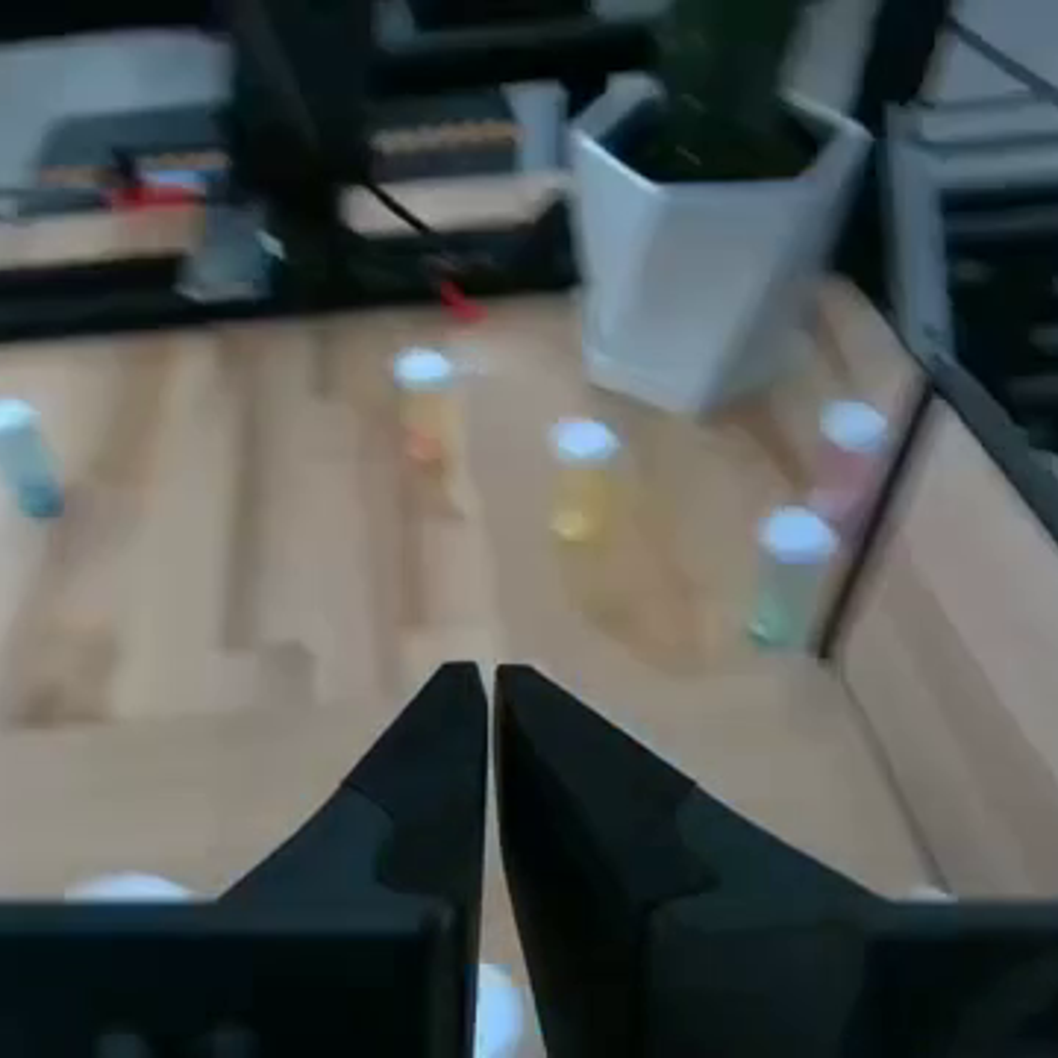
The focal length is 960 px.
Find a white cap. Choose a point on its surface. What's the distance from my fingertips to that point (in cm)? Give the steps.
Where the fingertips would meet: pixel (490, 704), depth ~ 11.0 cm
White cap: pixel (794, 533), depth ~ 39.2 cm
Ahead = object depth - fingertip depth = 39.2 - 11.0 = 28.2 cm
Right of the fingertips ~ 15.2 cm
Down from the fingertips ~ -2.1 cm
Straight-line distance = sqrt(ahead**2 + right**2 + down**2) = sqrt(28.2**2 + 15.2**2 + (-2.1)**2) = 32.1 cm
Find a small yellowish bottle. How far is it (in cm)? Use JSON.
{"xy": [586, 445], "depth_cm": 44.4}
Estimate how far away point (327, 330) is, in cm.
62.5
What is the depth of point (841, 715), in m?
0.346
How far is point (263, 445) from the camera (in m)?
0.548
